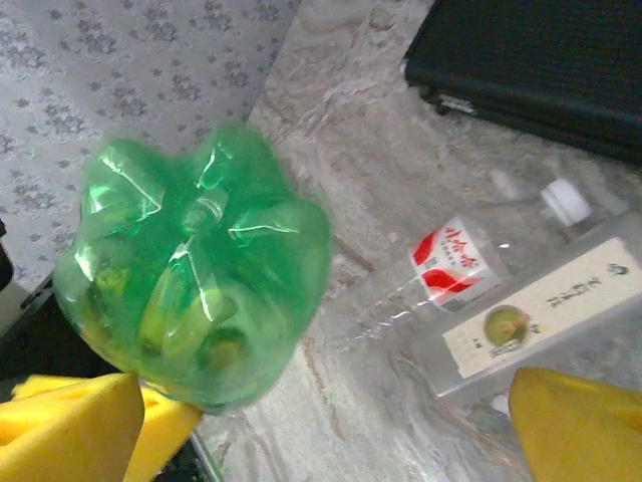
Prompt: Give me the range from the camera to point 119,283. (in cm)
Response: 10

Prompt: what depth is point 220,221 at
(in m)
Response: 0.11

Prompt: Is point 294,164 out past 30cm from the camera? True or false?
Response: true

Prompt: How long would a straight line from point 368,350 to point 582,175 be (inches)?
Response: 9

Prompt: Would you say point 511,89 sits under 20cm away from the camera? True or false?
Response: false

